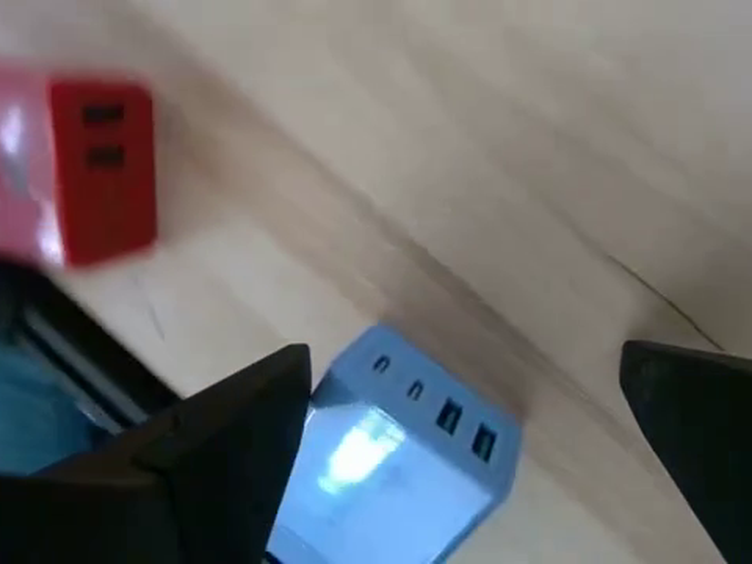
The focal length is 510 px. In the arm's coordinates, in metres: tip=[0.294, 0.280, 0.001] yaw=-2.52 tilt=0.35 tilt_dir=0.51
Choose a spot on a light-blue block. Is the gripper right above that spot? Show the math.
Light-blue block: at (395, 455)
Where the gripper would land: (488, 344)
Offset right in the picture ≈ -0.012 m
Offset up in the picture ≈ -0.013 m
Picture right, in the arm's axes = (cos(yaw), sin(yaw)) = (cos(-2.52), sin(-2.52)) = (-0.813, -0.582)
Picture up, in the arm's axes = (-sin(yaw), cos(yaw)) = (0.582, -0.813)
Move = offset right * picture right + offset up * picture up = -0.012 * (-0.813, -0.582) + (-0.013) * (0.582, -0.813) = (0.002, 0.018) m
Goal = tip + move = (0.294, 0.280) + (0.002, 0.018) = (0.296, 0.298) m
Distance to move = sqrt(0.002^2 + 0.018^2) = 0.018 m
Lined up (within 0.02 m)? 0.018 < 0.02, so yes
